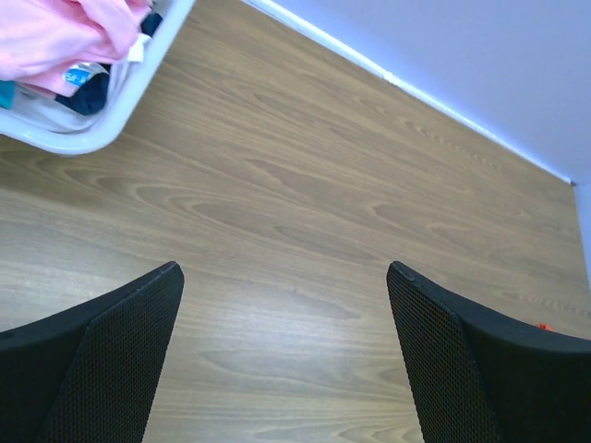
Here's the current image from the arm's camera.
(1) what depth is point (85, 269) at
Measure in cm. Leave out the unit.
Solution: 32.1
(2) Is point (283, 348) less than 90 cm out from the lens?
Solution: yes
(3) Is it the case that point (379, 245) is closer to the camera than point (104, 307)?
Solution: no
